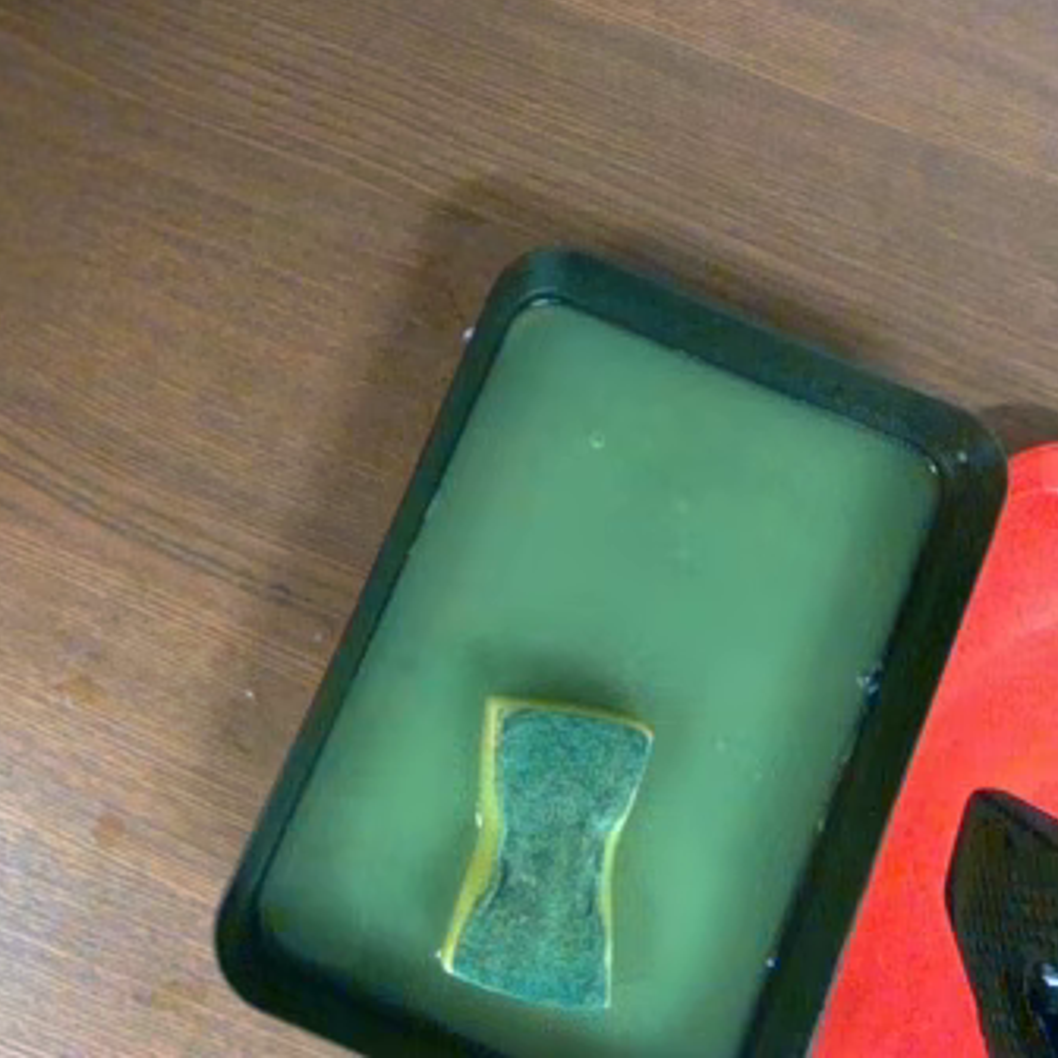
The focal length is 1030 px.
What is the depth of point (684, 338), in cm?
38.1
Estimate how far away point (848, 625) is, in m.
0.371
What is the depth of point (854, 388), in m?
0.366
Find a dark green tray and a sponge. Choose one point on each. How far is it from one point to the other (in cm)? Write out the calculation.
Dark green tray: pixel (288, 990), depth ~ 33.9 cm
Sponge: pixel (527, 949), depth ~ 32.9 cm
Gap in the image plane ~ 8.1 cm
Depth gap = 33.9 - 32.9 = 1.0 cm
Distance = sqrt(gap in the image plane**2 + depth gap**2) = sqrt(8.1**2 + 1.0**2) = 8.2 cm
